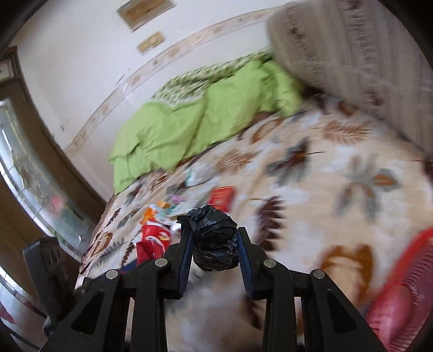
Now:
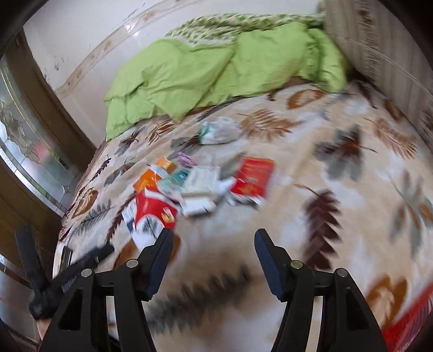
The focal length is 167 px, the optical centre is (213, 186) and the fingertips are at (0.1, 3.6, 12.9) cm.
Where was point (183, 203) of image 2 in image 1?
[173, 224]
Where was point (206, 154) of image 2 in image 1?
[191, 193]
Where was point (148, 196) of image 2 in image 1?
[149, 224]
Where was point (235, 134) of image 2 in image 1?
[209, 174]
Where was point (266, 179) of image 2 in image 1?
[229, 200]
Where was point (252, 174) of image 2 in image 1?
[218, 198]
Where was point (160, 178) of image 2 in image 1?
[157, 212]
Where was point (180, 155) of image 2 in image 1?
[173, 197]
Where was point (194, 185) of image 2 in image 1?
[178, 212]
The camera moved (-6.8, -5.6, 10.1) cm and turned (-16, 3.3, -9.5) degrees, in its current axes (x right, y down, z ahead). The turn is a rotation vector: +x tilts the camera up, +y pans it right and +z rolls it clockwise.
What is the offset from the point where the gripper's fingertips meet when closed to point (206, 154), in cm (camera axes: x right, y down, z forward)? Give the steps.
Match in image 1: (191, 193)
Lens distortion: small
With the camera's turn undone = (191, 193) rotated by (16, -3.3, 9.5) degrees = (183, 141)
Shift in x = 183 - 206 = -23 px
Pixels from centre = 183 - 213 = -30 px
Depth = (focal length * move right - pixels from centre * move ahead) / shift = (167 * (-6.8) - (-30) * 10.1) / (-23) = (-1135.6 - (-303)) / (-23) = -832.6 / (-23) = 36.2 cm
Right of the camera = (x - centre x) * depth / focal length = (206 - 213) * 36.2 / 167 = -1.5 cm
Down from the camera = (y - centre y) * depth / focal length = (154 - 186) * 36.2 / 167 = -6.9 cm
From the fingertips = (right, down, depth) - fingertips = (-1.5, -6.9, 36.2) - (0.1, 3.6, 12.9) = (-1.6, -10.5, 23.3) cm
Between the fingers? no
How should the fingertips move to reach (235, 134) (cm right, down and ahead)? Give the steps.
Match in image 1: (209, 174)
Lens distortion: small
With the camera's turn undone = (209, 174) rotated by (16, -3.3, 9.5) degrees = (205, 124)
Shift in x = 205 - 235 = -30 px
Pixels from centre = 205 - 213 = -8 px
Depth = (focal length * move right - pixels from centre * move ahead) / shift = (167 * (-6.8) - (-8) * 10.1) / (-30) = (-1135.6 - (-80.8)) / (-30) = -1054.8 / (-30) = 35.2 cm
Right of the camera ≈ 4.8 cm
Down from the camera ≈ -11.5 cm
From the fingertips = (right, down, depth) - fingertips = (4.8, -11.5, 35.2) - (0.1, 3.6, 12.9) = (4.7, -15.1, 22.3) cm
Between the fingers? no
